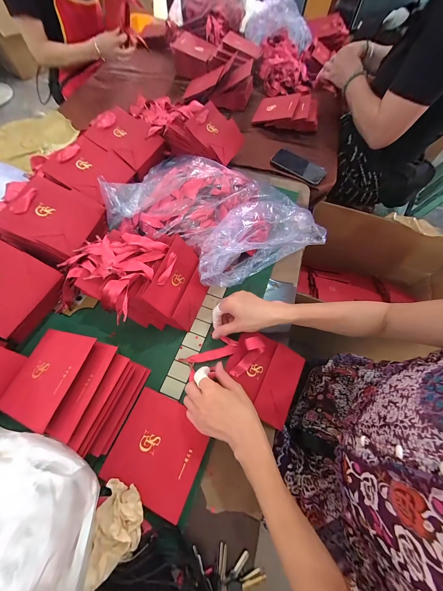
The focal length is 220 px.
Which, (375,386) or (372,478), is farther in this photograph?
(375,386)

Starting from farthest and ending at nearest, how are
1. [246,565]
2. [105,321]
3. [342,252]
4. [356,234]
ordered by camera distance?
[342,252]
[356,234]
[105,321]
[246,565]

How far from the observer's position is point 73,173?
1.619ft

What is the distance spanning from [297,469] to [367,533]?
0.625 feet

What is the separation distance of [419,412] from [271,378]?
21.7 centimetres

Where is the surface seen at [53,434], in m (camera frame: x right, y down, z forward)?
(-0.237, 0.196, 0.311)

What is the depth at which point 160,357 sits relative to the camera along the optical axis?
0.431 meters

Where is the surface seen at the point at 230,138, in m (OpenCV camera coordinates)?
(0.026, -0.462, 0.652)

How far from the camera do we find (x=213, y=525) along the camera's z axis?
33.6 cm

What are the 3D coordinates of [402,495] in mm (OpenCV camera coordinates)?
(181, 199, 220)

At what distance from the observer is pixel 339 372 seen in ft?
1.613

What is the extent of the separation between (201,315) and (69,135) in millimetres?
697

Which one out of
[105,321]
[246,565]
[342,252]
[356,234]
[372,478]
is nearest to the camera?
[372,478]

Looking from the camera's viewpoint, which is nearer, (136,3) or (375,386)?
(375,386)

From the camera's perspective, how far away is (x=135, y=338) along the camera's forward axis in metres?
0.444

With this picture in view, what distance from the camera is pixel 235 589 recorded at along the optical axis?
0.303 meters

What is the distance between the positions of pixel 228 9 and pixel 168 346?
4.615ft

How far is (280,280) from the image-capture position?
0.515 m

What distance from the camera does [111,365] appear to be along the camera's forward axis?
0.365 m

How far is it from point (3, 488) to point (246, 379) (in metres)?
0.332

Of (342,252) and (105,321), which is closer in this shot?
(105,321)

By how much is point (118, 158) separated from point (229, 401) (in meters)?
0.587

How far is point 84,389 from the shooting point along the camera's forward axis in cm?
34.1
